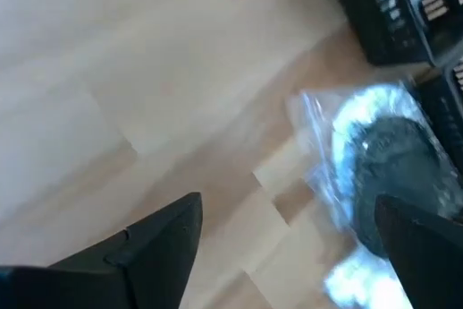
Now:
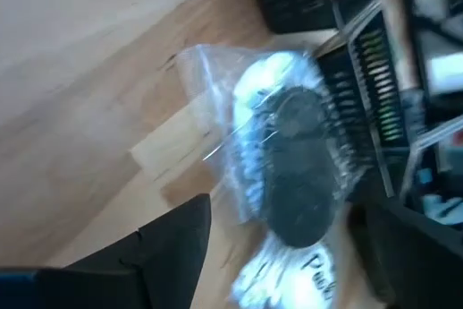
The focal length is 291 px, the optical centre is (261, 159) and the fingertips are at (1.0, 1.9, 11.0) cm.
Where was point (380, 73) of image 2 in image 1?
out of view
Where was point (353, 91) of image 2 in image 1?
[453, 115]
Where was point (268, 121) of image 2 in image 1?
[361, 148]
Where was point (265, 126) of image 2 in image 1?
[357, 152]
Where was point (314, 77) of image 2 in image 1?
[410, 106]
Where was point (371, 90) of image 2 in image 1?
out of view
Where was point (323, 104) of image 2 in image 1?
[421, 130]
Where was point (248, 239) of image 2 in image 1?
[342, 245]
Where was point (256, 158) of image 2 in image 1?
[348, 177]
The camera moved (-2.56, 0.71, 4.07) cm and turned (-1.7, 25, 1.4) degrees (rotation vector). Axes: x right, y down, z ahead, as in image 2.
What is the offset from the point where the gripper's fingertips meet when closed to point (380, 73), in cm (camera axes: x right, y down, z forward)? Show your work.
In image 1: out of view, so can't triangulate
Depth by eye ≈ 28.3 cm
Right of the camera = (x - centre x) × depth / focal length = (380 - 261) × 28.3 / 291 = 11.6 cm
Down from the camera = (y - centre y) × depth / focal length = (73 - 159) × 28.3 / 291 = -8.4 cm
Offset = (right, down, depth) - fingertips = (11.6, -8.4, 28.3) - (1.0, 1.9, 11.0) = (10.6, -10.3, 17.3) cm
Would closing now pinch that exact spot? no
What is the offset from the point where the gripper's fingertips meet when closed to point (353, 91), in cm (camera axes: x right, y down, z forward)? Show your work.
In image 1: (453, 115)
Lens distortion: small
Without the rotation = (453, 115) rotated by (1.7, -25, -1.4) degrees = (304, 111)
Parallax in x = 304 - 353 = -49 px
Pixels from centre = 304 - 261 = 43 px
Depth = (focal length × move right - pixels from centre × move ahead) / parallax = (291 × (-2.56) - 43 × 4.07) / (-49) = (-744.96 - 175.01) / (-49) = -919.97 / (-49) = 18.8 cm
Right of the camera = (x - centre x) × depth / focal length = (353 - 261) × 18.8 / 291 = 5.9 cm
Down from the camera = (y - centre y) × depth / focal length = (91 - 159) × 18.8 / 291 = -4.4 cm
Offset = (right, down, depth) - fingertips = (5.9, -4.4, 18.8) - (1.0, 1.9, 11.0) = (4.9, -6.3, 7.8) cm
Would closing now pinch that exact spot? no
